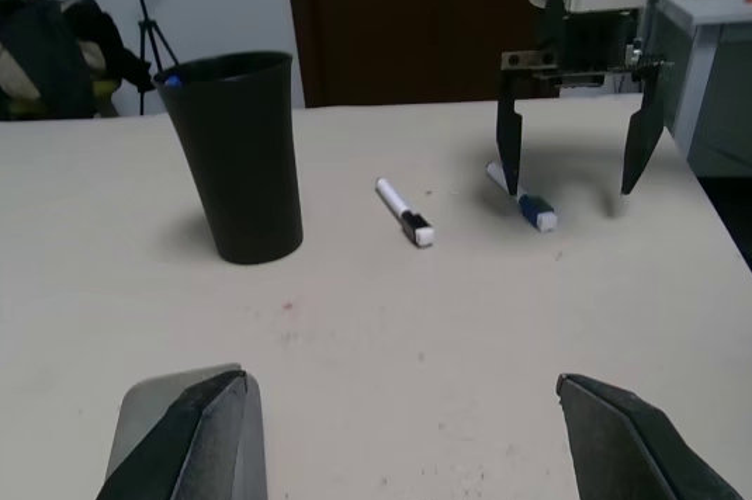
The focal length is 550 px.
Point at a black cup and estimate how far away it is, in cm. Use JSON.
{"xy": [228, 103], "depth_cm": 28.9}
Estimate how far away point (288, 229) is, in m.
0.36
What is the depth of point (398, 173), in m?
0.46
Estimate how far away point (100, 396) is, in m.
0.27
